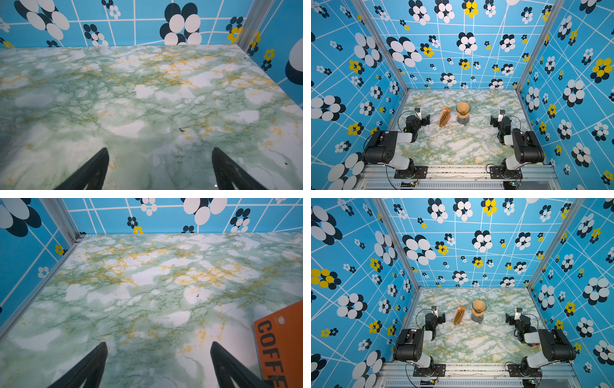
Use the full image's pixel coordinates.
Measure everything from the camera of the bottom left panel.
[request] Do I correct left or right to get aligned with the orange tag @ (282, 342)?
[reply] Right.
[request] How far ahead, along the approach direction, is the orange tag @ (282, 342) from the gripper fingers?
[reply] Around 0.022 m.
